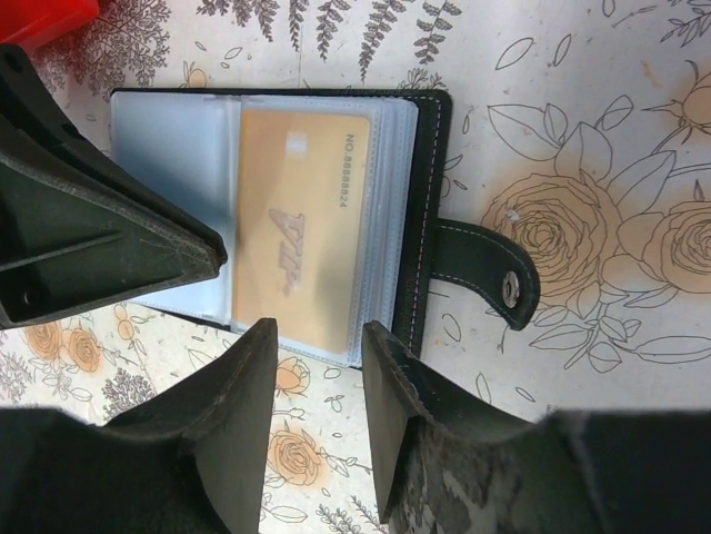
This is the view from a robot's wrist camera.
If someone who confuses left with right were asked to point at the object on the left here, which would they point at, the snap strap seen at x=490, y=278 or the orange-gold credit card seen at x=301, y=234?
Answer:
the snap strap
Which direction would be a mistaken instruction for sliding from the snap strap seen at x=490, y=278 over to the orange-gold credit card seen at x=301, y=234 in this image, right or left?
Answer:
right
